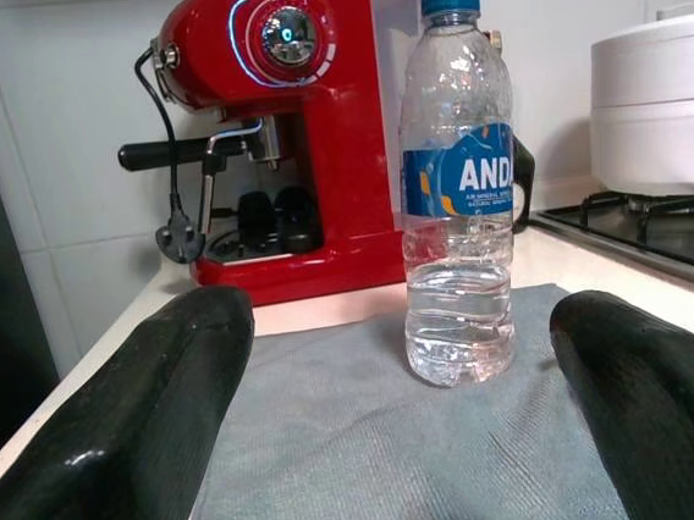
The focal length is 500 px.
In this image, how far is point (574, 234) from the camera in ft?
1.808

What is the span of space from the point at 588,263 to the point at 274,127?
324 mm

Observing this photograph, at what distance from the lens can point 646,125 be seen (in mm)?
500

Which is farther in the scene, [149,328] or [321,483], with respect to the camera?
[321,483]

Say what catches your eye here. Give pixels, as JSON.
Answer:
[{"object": "water bottle", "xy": [457, 194]}]

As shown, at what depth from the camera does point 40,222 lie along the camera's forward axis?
0.624m

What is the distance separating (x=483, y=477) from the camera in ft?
0.683

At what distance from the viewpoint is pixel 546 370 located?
0.280 meters

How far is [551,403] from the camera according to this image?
0.250 meters

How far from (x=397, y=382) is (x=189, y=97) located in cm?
30.7

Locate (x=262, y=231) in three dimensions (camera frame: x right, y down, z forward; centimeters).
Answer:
(-9.7, -3.2, 57.4)

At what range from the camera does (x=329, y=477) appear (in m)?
0.221

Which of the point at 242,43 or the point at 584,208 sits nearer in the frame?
the point at 242,43

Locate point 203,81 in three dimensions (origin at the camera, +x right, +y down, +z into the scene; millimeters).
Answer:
(-117, -145, 407)

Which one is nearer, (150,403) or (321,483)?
(150,403)

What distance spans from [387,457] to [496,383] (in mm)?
81

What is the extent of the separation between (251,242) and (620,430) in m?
0.489

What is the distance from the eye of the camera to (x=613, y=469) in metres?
0.080
